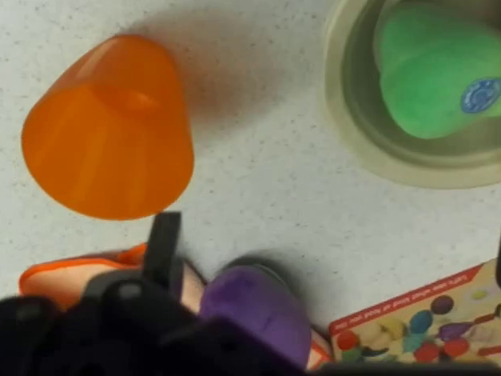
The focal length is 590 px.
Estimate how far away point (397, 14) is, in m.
0.28
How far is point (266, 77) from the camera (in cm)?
32.7
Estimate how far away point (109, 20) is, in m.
0.31
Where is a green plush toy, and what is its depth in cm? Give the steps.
Pixel: (449, 59)
Opposite edges: (441, 7), (460, 129)
Size in the image = √((460 − 441)² + (129 − 7)²) = 123 px
Real size ≈ 5.7 cm
Depth = focal length × real size / size in the image = 590 × 5.7 / 123 = 27.3 cm
